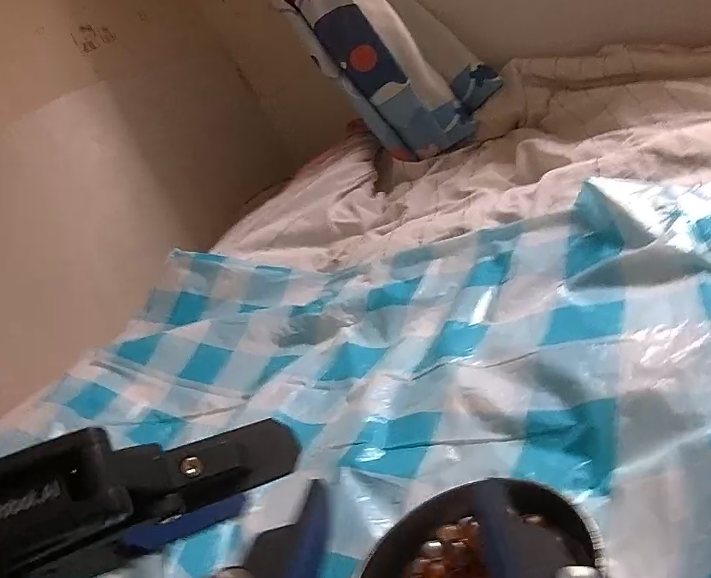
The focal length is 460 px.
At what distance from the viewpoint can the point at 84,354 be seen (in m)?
0.79

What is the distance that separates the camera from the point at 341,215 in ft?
2.49

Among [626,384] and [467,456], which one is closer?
[626,384]

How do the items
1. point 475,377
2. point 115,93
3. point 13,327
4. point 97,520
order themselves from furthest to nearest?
point 115,93 → point 13,327 → point 475,377 → point 97,520

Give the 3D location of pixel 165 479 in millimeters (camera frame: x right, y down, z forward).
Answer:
(-48, 44, 98)

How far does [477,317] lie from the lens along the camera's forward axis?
1.224 ft

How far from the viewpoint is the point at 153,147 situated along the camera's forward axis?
1.00 meters

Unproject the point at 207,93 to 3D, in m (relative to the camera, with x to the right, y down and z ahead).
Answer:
(-0.413, -0.557, 1.150)

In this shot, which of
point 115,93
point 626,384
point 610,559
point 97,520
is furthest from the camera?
point 115,93

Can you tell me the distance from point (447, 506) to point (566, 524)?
0.180ft

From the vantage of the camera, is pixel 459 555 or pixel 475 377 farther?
pixel 475 377

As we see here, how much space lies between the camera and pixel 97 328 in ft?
2.70

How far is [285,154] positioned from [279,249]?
2.214 feet

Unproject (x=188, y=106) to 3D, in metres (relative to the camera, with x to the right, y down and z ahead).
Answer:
(-0.445, -0.501, 1.097)

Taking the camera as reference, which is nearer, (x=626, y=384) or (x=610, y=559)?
(x=610, y=559)

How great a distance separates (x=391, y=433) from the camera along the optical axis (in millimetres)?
289

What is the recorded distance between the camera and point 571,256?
0.37 meters

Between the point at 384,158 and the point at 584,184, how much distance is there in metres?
0.55

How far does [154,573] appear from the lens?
28.1 centimetres

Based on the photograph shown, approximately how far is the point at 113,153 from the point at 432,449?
997 millimetres

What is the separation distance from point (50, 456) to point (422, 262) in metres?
0.48

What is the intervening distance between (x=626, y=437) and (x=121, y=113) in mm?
1160

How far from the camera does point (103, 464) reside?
7.5 centimetres
